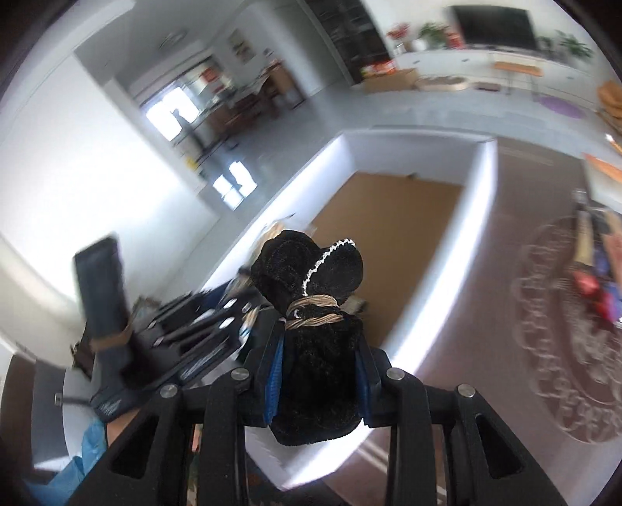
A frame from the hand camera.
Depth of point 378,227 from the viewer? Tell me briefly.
378 mm.
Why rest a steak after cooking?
So it keeps its juices.
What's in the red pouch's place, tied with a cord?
The pouch tied with a cord is black, not red.
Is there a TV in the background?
Yes, there is.
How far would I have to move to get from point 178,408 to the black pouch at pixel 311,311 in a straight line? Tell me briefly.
Best guess: 69 mm.
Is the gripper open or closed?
The gripper is closed around a soft black item.
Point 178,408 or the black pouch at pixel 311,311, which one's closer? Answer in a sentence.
It's point 178,408.
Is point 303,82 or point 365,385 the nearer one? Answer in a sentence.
Point 365,385 is nearer the lens.
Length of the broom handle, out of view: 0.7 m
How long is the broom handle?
0.7 m
